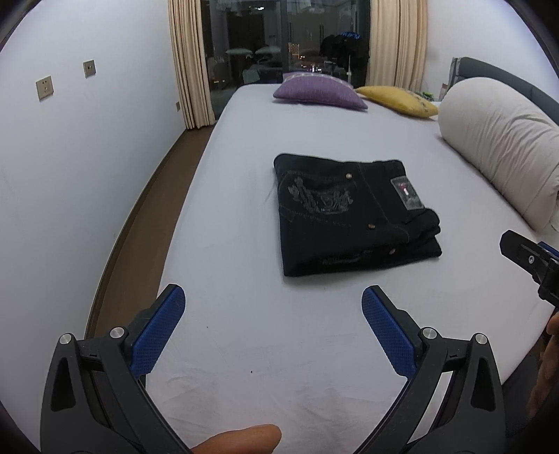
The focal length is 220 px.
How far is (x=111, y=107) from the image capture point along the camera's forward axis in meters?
0.95

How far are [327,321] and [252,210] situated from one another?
8.32 inches

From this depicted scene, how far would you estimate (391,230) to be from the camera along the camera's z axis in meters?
0.27

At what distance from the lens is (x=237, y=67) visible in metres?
2.38

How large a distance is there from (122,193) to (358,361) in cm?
165.2

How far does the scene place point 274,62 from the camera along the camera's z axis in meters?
2.31

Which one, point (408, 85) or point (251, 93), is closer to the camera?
point (251, 93)

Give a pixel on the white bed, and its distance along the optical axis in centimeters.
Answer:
[280,349], 20.0 centimeters

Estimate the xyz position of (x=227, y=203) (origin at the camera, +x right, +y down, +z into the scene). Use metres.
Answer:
(-0.085, -0.048, 0.368)

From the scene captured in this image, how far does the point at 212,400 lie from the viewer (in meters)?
0.16

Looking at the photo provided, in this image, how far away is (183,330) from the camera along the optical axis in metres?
0.21

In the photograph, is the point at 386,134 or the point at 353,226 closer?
the point at 353,226

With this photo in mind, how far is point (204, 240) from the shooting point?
1.014ft

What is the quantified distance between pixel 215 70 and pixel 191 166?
67.45 inches

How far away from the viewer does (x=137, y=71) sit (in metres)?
1.10

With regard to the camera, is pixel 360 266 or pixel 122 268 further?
pixel 122 268

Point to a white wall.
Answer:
[70, 157]

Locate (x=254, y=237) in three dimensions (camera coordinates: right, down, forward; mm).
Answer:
(-31, 9, 312)

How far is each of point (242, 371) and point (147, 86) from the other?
210.0cm
